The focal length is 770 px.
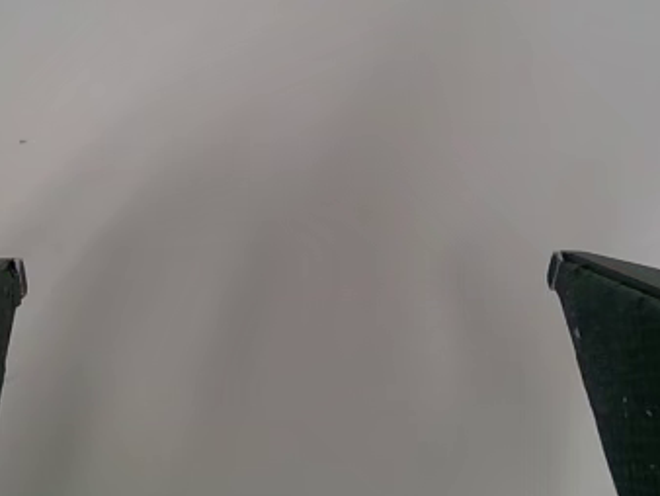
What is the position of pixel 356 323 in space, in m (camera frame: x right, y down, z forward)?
(0.005, 0.016, 0.168)

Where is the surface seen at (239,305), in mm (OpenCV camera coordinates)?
(-20, 12, 166)

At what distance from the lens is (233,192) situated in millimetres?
186

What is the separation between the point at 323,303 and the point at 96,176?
0.062 meters

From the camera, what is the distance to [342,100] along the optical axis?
21.5cm

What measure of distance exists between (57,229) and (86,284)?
17 millimetres

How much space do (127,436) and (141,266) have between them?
1.63 inches

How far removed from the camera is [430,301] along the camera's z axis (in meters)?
0.174

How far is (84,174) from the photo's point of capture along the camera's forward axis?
180 millimetres

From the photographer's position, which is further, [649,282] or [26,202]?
[26,202]

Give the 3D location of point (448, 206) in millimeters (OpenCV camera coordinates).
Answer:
(29, -11, 195)

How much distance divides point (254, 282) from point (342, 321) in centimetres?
2.1

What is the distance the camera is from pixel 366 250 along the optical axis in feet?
0.595

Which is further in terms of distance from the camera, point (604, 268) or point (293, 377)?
point (293, 377)

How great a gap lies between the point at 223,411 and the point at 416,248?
0.204ft

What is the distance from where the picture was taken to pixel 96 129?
0.190 meters

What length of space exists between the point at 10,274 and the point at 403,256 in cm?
10.5

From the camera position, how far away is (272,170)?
0.193 m

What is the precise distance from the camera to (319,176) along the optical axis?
7.66 inches

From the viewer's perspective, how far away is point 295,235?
0.181 meters
